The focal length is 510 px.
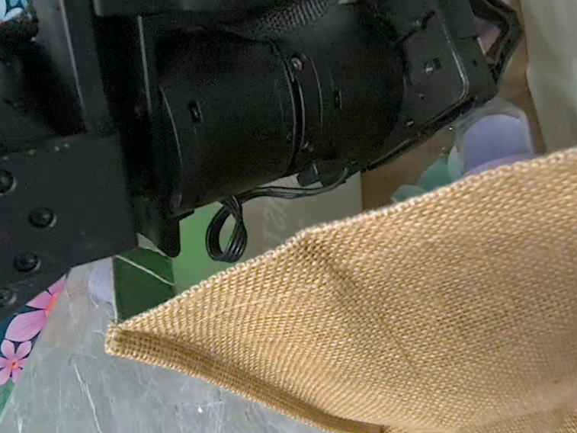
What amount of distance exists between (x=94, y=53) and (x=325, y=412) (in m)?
0.23

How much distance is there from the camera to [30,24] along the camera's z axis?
14.6 cm

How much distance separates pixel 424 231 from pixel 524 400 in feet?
0.44

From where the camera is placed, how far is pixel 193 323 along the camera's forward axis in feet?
0.65

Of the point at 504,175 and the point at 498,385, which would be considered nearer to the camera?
the point at 504,175

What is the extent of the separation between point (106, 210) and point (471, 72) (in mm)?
130

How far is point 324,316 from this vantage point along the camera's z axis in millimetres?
196

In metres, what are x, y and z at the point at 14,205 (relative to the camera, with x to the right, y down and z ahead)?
(-0.065, -0.002, 0.123)

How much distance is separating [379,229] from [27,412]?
577 millimetres

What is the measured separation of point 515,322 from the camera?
194 mm

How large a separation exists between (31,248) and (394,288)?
11.9 cm

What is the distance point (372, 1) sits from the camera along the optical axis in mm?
203

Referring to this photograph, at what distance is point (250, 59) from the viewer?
0.520ft

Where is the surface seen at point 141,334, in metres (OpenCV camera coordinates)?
(-0.058, 0.044, 0.198)

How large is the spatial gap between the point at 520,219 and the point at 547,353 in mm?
87

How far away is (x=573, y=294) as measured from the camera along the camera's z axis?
0.603ft

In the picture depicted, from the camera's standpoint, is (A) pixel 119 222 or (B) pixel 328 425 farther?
(B) pixel 328 425

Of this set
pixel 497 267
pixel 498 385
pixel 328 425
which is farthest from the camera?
pixel 328 425

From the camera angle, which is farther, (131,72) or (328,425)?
(328,425)

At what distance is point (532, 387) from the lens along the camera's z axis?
0.750ft

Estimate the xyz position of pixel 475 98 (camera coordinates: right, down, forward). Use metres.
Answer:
(0.067, -0.037, 0.190)

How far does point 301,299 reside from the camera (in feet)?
0.61

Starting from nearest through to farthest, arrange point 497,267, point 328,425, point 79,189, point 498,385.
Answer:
point 79,189 → point 497,267 → point 498,385 → point 328,425
